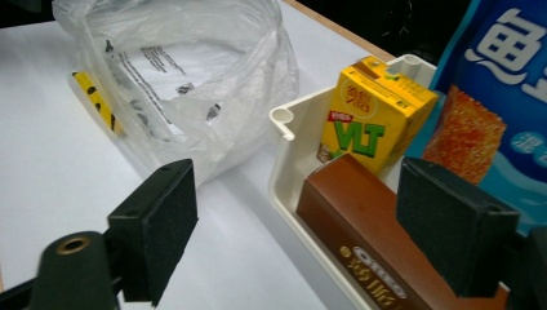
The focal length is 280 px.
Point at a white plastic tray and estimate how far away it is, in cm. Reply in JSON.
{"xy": [297, 118], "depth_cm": 24.0}
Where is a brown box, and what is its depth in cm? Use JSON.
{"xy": [346, 203], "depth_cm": 19.9}
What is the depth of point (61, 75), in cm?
36.0
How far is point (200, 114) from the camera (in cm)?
23.8
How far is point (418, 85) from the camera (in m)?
0.208
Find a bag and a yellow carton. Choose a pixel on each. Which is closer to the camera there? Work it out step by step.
Bag: pixel (187, 61), depth: about 39.9 cm
Yellow carton: pixel (382, 105), depth: about 20.2 cm
Depths: 20.2 < 39.9
Answer: yellow carton
